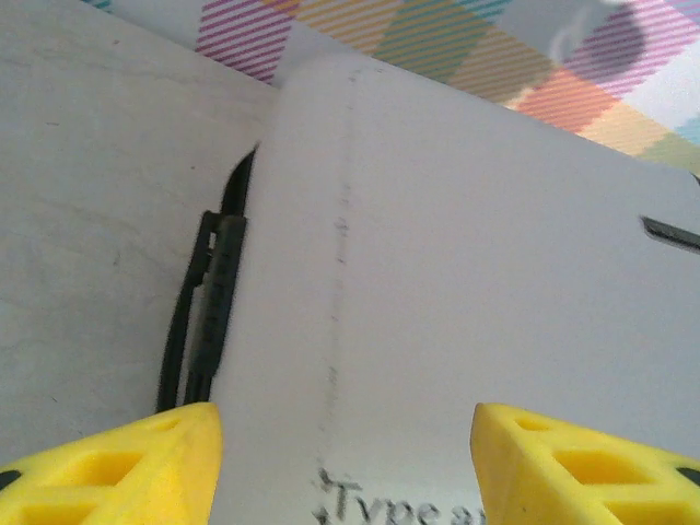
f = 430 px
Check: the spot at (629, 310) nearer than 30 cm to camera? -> yes
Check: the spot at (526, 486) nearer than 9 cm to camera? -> yes
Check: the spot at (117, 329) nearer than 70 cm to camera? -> yes
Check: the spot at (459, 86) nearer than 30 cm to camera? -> no
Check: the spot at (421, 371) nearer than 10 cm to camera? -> no
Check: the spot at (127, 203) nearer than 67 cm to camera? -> yes
